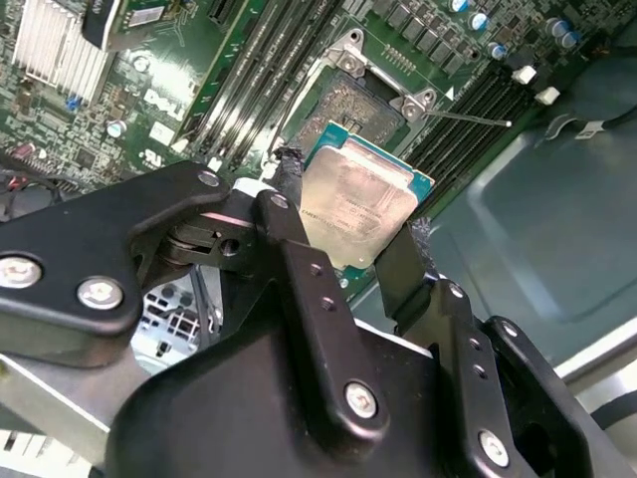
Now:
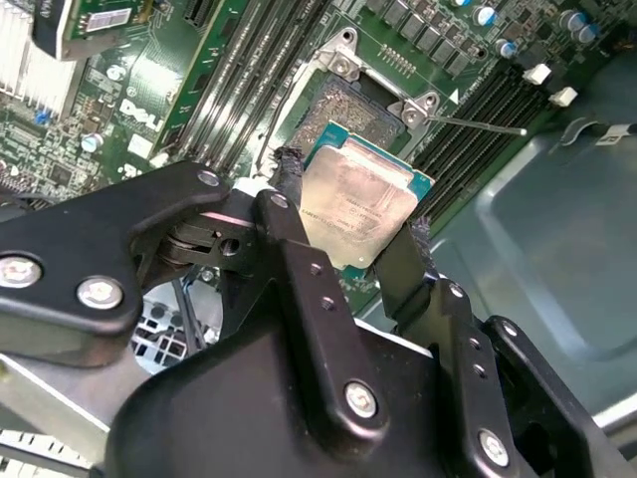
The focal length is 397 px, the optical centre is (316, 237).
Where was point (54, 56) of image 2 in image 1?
[100, 47]
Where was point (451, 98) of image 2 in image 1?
[447, 94]
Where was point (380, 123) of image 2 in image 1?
[382, 117]
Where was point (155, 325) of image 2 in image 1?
[166, 304]
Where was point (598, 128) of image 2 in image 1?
[578, 124]
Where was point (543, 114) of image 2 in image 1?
[530, 111]
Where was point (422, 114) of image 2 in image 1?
[420, 108]
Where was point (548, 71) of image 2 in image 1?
[534, 72]
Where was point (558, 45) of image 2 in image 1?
[544, 49]
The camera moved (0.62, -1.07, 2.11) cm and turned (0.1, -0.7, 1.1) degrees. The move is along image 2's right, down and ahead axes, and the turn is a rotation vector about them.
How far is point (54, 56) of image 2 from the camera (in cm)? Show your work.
Match in image 1: (100, 47)
Lens distortion: small
Corrected for the turn = (100, 47) rotated by (-0.1, 0.7, -1.1) degrees = (103, 53)
Shift in x = 103 − 54 = 49 px
Pixels from centre = 103 − 316 = -213 px
Depth = (focal length × move right − pixels from centre × move ahead) / shift = (397 × 0.62 − (-213) × 2.11) / 49 = (246.14 − (-449.43)) / 49 = 695.57 / 49 = 14.2 cm
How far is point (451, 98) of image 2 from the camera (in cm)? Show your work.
Match in image 1: (447, 94)
Lens distortion: small
Corrected for the turn = (447, 94) rotated by (-0.1, 0.7, -1.1) degrees = (450, 92)
Shift in y = 92 − 98 = -6 px, too small to triangulate
Depth by eye ≈ 21.3 cm
